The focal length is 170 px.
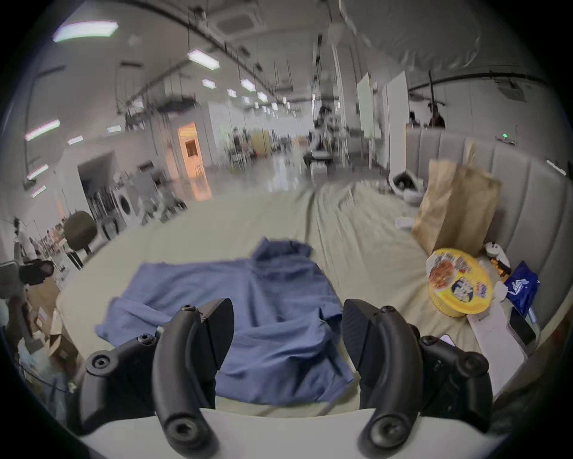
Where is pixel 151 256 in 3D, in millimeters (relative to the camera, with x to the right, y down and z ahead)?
(-531, 105, 525)

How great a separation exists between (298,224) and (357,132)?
349.1 centimetres

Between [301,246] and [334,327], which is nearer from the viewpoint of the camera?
[334,327]

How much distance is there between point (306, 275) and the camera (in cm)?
36.7

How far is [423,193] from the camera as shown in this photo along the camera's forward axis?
568 mm

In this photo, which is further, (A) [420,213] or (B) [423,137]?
(B) [423,137]

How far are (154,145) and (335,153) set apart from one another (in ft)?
23.82

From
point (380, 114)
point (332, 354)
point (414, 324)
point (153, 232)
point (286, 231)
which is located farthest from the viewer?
point (380, 114)

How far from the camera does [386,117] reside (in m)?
2.44

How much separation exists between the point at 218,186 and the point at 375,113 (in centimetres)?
399.4

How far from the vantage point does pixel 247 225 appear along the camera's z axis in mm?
640

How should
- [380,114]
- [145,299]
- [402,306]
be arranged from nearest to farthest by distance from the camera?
[402,306], [145,299], [380,114]

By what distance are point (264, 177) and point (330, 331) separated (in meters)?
3.82

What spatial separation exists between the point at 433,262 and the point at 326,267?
0.832 feet

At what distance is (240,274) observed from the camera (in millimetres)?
409

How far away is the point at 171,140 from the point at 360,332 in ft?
28.19

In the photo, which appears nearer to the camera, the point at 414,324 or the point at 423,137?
the point at 414,324

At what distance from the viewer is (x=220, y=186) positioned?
3.77 m

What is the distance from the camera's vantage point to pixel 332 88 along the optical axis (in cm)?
512.7

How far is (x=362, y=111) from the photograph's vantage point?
3.24 metres

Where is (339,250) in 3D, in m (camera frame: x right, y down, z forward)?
(0.144, 0.056, 0.443)

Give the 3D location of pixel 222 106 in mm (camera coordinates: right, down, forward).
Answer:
(-2642, -5087, 5470)

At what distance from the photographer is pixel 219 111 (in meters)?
5.53
